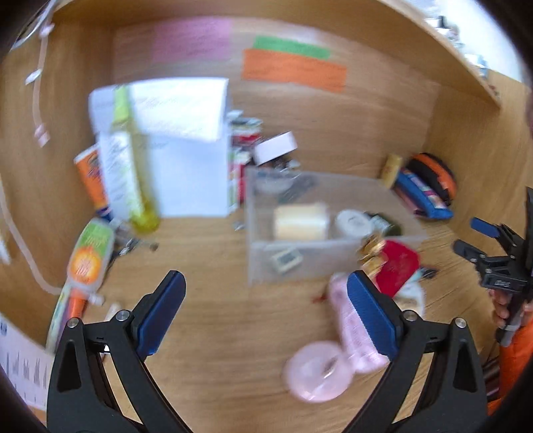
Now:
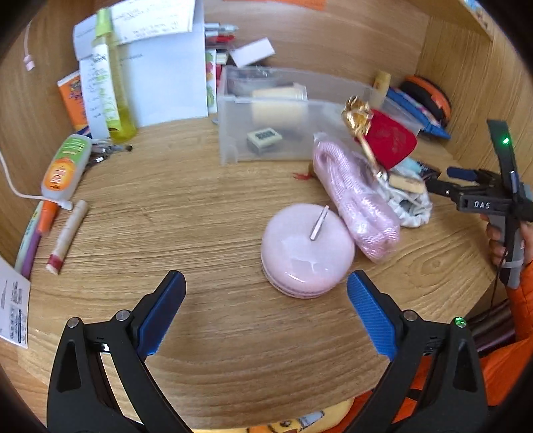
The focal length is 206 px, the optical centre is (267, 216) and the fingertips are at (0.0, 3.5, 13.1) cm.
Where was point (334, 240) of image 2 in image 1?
[339, 373]
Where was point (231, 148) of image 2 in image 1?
[257, 275]
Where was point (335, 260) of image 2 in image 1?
[339, 382]
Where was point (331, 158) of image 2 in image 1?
[343, 297]
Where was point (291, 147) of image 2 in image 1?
[309, 268]
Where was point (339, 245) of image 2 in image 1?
[343, 375]
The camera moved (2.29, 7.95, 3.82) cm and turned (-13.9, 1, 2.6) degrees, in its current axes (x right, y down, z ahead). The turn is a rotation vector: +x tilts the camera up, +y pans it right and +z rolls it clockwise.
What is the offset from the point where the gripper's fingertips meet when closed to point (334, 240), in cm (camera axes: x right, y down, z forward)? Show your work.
Same point in image 1: (339, 373)
Lens distortion: too large to triangulate
Estimated depth: about 11.8 cm
Right of the camera: about 4.0 cm
Down from the camera: about 1.4 cm
Offset = (right, down, depth) - fingertips = (4.0, 1.4, 11.8) - (0.0, 3.5, 13.1) = (4.0, -2.1, -1.3) cm
Between the fingers? no
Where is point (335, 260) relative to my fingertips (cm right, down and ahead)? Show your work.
Same point in image 1: (339, 382)
Lens distortion: too large to triangulate
Estimated depth: about 11.2 cm
Right of the camera: about 3.9 cm
Down from the camera: about 2.5 cm
Offset = (right, down, depth) - fingertips = (3.9, 2.5, 11.2) - (0.0, 3.5, 13.1) = (3.9, -1.0, -1.9) cm
Between the fingers? maybe
